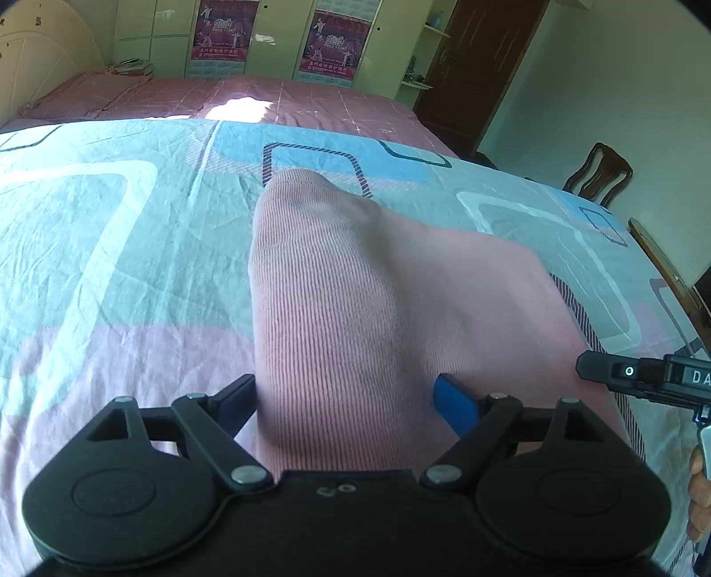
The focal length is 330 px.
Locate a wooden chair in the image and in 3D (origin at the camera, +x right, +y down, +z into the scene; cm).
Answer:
(600,175), at (175.3, -87.1, 166.3)

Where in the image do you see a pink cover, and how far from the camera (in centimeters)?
[248, 97], 106.7 centimeters

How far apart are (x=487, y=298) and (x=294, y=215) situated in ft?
0.43

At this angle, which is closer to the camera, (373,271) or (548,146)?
(373,271)

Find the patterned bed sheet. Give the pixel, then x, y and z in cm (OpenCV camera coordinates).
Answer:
(111, 249), at (-16.1, -3.5, 18.2)

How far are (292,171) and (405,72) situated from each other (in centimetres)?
237.4

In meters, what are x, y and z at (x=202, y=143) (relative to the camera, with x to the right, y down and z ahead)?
(-0.153, -0.167, 0.297)

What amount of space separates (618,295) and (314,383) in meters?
0.45

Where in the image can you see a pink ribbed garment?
(377, 301)

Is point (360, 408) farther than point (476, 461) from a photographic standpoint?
Yes

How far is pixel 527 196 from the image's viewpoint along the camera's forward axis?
0.45 m

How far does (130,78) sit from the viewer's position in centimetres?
114.9

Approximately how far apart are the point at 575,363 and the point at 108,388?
10.68 inches

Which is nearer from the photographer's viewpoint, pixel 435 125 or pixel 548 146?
pixel 548 146

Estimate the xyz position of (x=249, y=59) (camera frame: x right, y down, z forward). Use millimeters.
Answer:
(-644, -1581, 1666)

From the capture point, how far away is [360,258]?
16.5 centimetres

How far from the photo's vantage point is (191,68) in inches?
63.26

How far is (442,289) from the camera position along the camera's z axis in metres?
0.20

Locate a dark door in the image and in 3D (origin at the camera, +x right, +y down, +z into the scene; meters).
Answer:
(485, 66), at (1.262, -2.149, 2.273)

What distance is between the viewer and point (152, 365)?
5.65 inches

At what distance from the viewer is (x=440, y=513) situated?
49 millimetres

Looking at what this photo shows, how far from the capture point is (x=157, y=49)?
1429 mm
